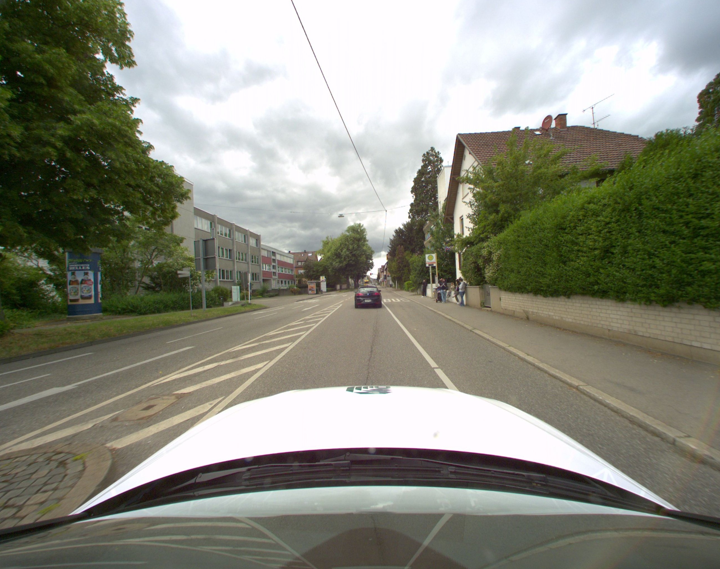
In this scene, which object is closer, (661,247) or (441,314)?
(661,247)

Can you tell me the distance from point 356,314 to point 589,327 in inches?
335

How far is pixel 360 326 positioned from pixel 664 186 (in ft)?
24.5

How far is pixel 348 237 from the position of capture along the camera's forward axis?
224ft

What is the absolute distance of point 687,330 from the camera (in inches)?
165

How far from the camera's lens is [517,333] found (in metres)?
6.68

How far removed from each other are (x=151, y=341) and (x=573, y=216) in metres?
12.0

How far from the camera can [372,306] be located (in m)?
17.0

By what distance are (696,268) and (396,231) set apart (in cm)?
5257

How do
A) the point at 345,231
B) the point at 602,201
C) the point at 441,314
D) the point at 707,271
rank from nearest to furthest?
1. the point at 707,271
2. the point at 602,201
3. the point at 441,314
4. the point at 345,231

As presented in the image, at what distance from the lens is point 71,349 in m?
8.19

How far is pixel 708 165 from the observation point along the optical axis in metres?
3.56

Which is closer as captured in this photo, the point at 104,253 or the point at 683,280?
the point at 683,280

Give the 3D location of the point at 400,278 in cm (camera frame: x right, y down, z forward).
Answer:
(809, -116, 5371)

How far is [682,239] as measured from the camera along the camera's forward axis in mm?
3861

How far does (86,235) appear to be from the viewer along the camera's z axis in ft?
35.0

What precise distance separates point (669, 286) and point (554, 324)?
3.44 metres

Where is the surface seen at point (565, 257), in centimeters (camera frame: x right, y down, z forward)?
(487, -64, 631)

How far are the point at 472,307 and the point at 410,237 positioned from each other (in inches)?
1787

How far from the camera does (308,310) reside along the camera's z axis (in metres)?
16.5

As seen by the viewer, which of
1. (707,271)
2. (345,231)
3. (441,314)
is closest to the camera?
(707,271)

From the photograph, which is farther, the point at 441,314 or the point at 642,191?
the point at 441,314

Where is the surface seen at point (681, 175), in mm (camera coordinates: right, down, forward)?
(4696, -1579, 3863)
